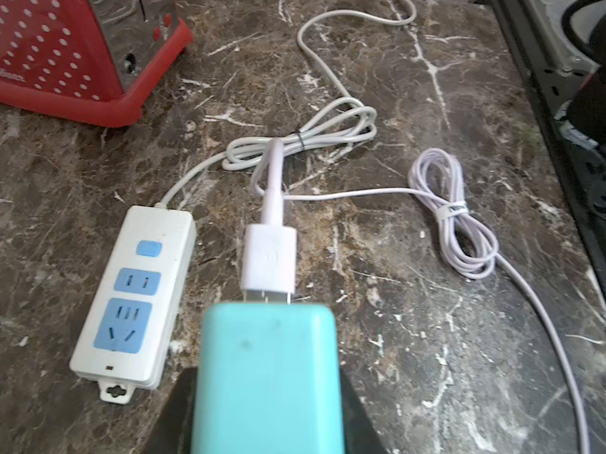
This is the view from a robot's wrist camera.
Fingers open to 16 cm. Is the white power strip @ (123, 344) narrow enough for them?
yes
Compared to the white power strip, does the teal charger adapter lie to the left or the right in this wrist-camera image?
right
When the white power strip is moved over to the teal charger adapter, does it end up farther from the camera or closer to it?
closer
